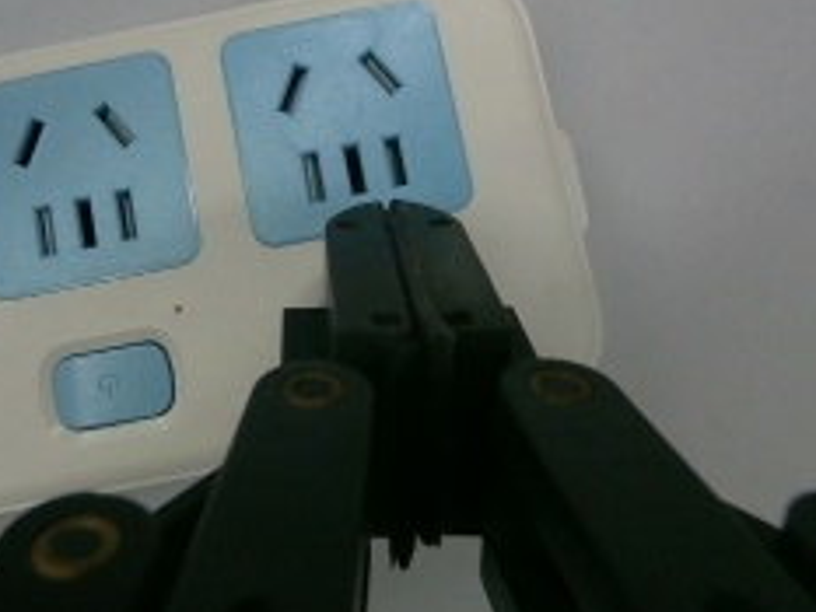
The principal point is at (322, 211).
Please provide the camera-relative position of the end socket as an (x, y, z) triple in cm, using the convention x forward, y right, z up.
[11.6, 0.4, 1.3]
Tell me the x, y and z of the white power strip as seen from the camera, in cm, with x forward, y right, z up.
[11.5, -3.2, -1.1]
